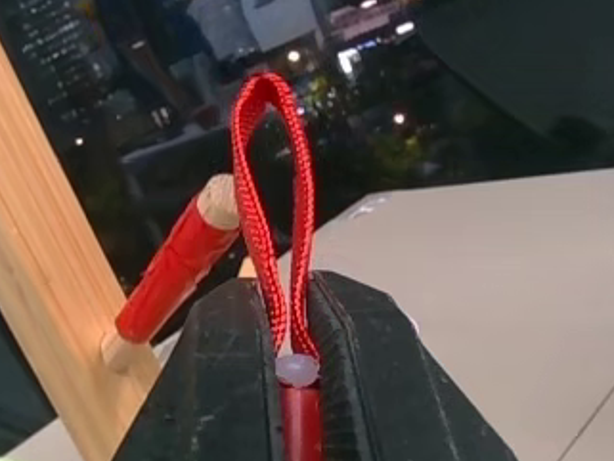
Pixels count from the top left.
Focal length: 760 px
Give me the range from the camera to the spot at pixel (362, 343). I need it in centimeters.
7.7
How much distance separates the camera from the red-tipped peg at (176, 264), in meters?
0.146
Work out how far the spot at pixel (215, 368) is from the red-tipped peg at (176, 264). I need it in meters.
0.076
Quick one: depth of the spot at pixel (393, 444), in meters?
0.066
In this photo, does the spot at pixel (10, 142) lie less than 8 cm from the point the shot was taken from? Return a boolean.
False
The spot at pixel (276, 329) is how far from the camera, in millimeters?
85
